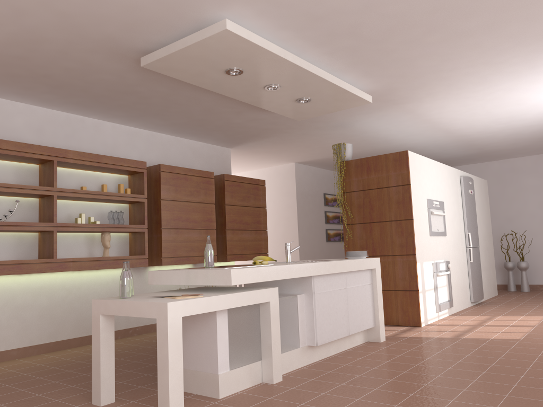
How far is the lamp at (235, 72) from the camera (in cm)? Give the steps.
Endpoints: (225, 71), (243, 71)
Physical size ≈ 14.4 cm
Apparent size = 243 - 225 = 18 px
Focal length ≈ 470 px
Depth = focal length × physical size / apparent size = 470 × 14.4 / 18 = 376.0 cm
